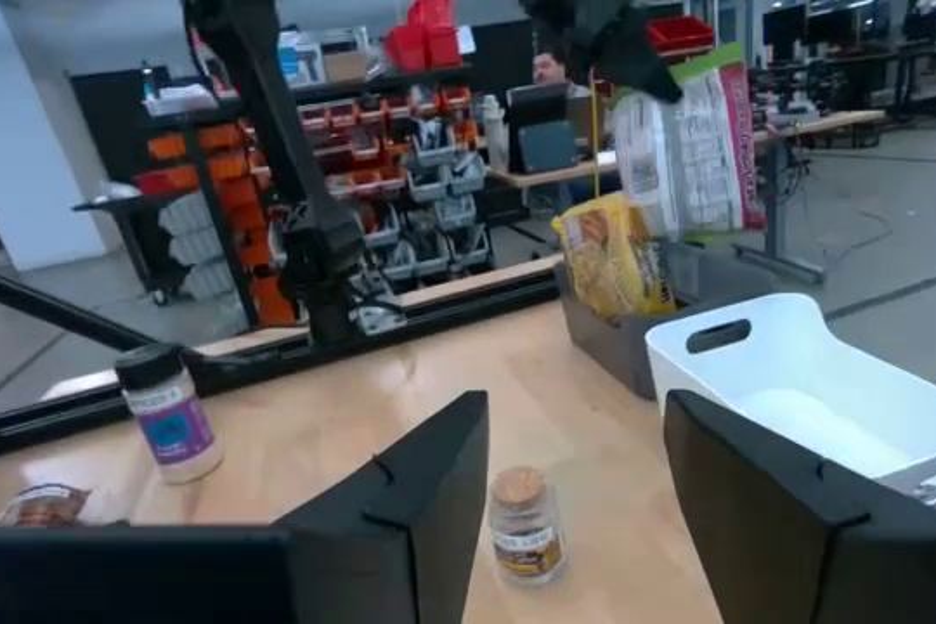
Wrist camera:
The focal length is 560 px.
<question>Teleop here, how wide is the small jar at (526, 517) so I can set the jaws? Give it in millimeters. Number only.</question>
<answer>37</answer>
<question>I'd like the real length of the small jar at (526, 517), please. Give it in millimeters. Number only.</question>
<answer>64</answer>
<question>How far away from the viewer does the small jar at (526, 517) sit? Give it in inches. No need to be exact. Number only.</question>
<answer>12</answer>
